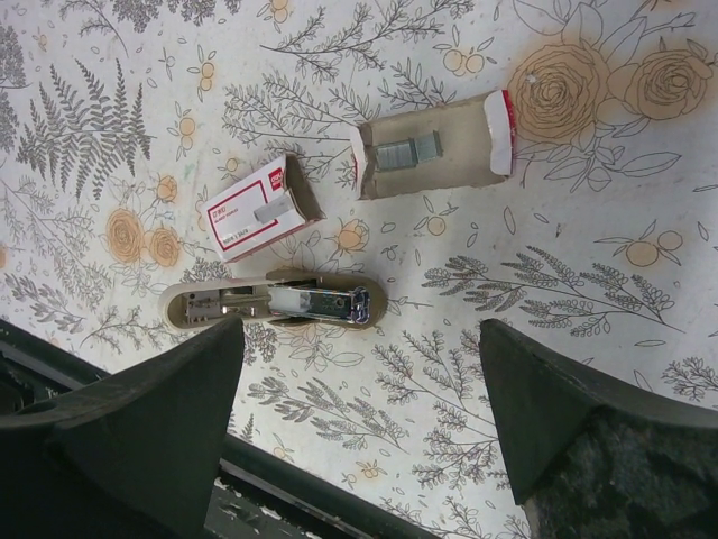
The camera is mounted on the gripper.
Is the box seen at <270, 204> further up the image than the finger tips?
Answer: yes
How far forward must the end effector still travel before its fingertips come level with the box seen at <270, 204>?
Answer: 9.9cm
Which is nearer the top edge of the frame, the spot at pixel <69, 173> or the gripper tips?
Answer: the spot at pixel <69, 173>
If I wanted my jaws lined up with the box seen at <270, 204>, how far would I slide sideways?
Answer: 4.9cm left
